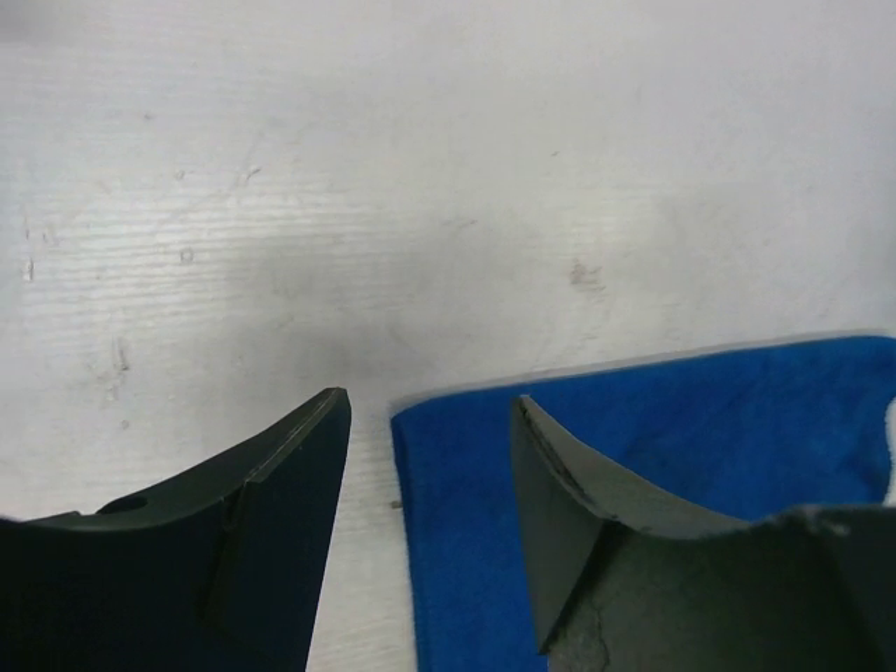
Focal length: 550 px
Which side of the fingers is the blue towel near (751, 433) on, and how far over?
right by 16.7 cm

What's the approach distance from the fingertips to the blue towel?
about 6.8 cm

